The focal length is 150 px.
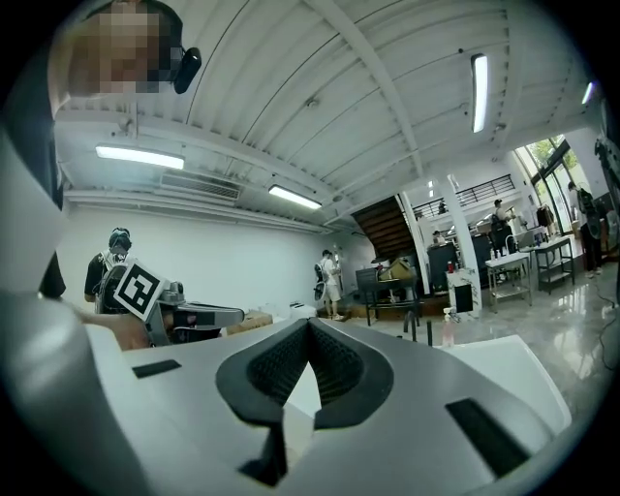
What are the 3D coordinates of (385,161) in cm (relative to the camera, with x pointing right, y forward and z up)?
(140.8, 226.5, 157.3)

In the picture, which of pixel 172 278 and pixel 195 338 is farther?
pixel 172 278

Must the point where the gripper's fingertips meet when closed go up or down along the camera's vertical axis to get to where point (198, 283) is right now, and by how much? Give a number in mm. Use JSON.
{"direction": "down", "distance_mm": 620}

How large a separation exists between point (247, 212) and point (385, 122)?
2797 millimetres

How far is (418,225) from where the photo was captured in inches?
137.75

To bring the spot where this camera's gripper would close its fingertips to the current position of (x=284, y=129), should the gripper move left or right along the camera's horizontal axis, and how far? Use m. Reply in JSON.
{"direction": "left", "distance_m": 0.289}

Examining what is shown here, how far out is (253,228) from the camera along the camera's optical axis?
3382 millimetres

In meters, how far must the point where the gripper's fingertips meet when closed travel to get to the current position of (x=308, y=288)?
4.235

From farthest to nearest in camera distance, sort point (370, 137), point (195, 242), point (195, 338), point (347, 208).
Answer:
point (347, 208) > point (195, 242) > point (370, 137) > point (195, 338)

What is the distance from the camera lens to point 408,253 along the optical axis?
3472mm

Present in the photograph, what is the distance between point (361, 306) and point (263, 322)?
2332 millimetres

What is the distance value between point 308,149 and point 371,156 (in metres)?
1.108

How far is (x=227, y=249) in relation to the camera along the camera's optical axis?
2.856 metres

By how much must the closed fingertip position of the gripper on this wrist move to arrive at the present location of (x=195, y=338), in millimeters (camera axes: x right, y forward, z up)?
(-166, 63, -87)

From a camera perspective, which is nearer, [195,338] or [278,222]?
[195,338]

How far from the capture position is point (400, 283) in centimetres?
232.9

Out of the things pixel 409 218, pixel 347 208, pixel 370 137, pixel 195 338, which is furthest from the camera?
pixel 347 208

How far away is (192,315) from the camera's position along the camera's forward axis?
165 millimetres

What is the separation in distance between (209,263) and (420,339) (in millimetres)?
3830

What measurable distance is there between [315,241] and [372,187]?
8.068 feet

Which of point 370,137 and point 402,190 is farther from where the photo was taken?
point 402,190

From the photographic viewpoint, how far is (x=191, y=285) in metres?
2.226

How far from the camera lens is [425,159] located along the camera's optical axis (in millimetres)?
2142

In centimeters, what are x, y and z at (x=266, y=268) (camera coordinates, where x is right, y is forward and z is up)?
(-98.4, 341.6, -51.6)

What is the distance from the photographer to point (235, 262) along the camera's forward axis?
292.7 centimetres

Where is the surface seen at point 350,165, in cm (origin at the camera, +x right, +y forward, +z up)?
(75.0, 234.6, 146.1)

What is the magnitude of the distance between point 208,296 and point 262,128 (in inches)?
113.76
